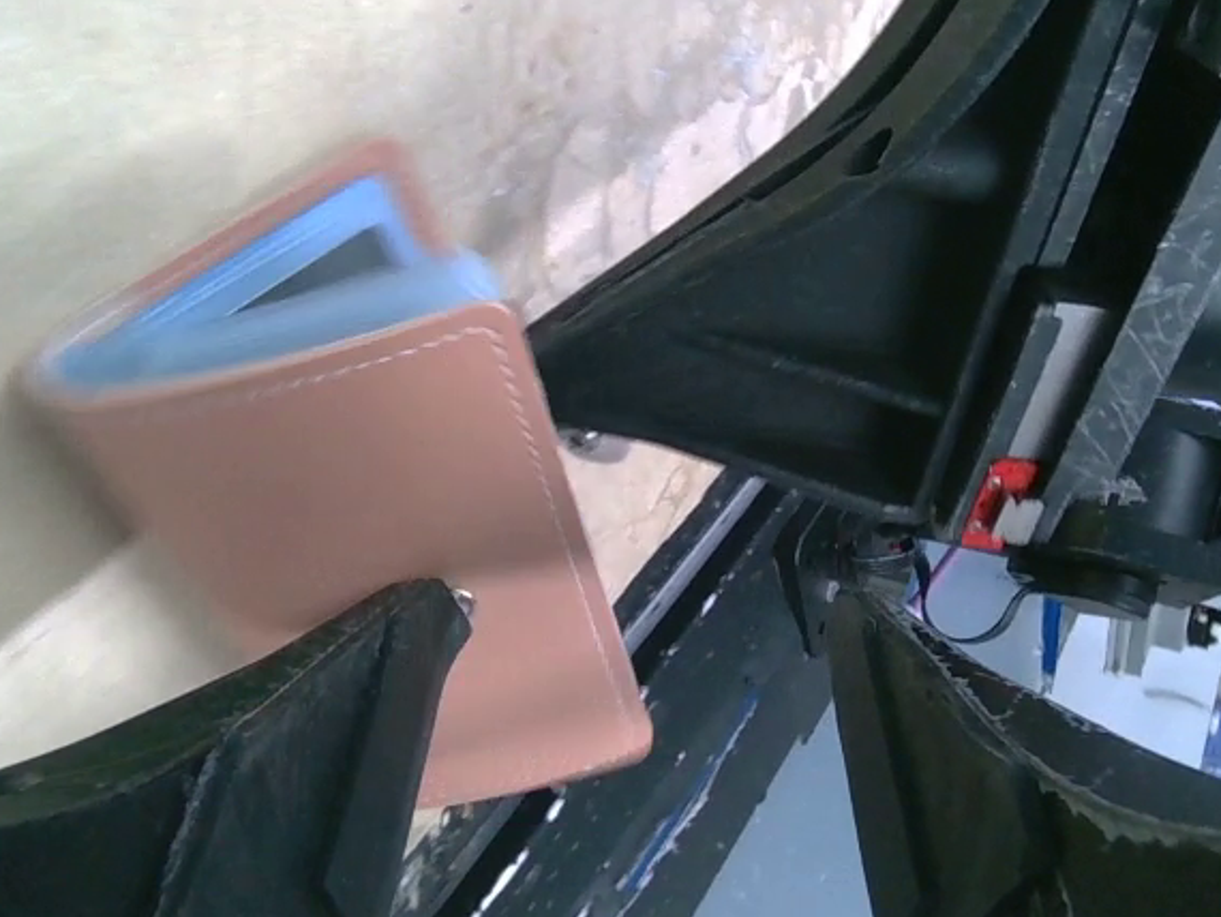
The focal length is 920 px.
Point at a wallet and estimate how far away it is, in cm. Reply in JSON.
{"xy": [288, 393], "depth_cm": 12.8}
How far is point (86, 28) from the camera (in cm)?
13.7
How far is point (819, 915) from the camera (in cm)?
47.9
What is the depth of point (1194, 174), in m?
0.12
